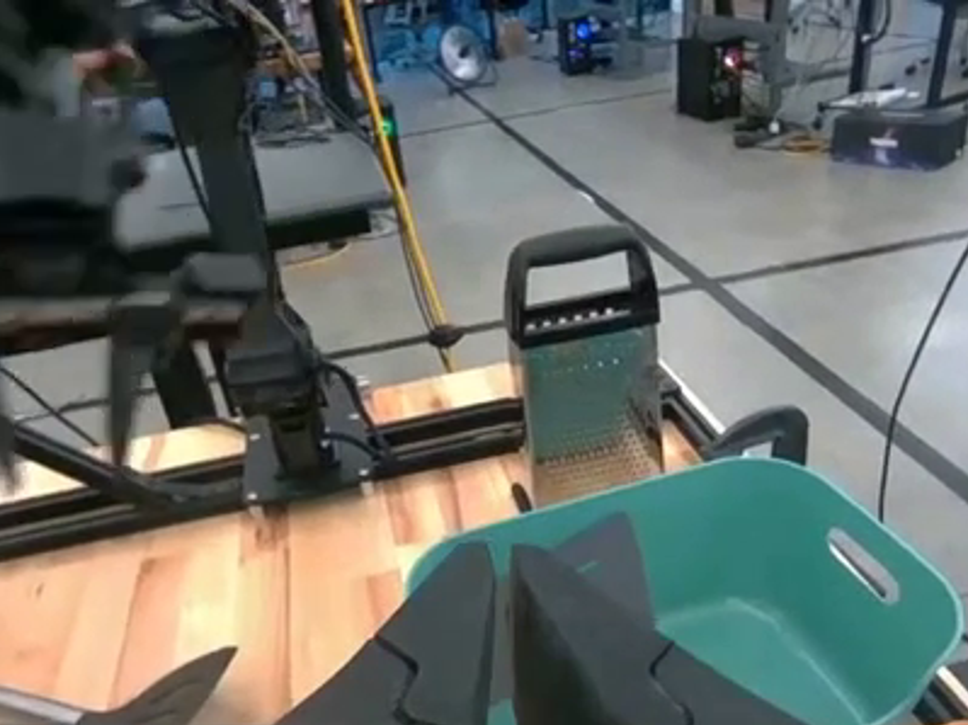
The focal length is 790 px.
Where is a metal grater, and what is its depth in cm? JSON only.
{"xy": [588, 364], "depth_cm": 60.8}
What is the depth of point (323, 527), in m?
0.72
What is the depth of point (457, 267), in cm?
359.3
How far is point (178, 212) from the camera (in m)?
1.17
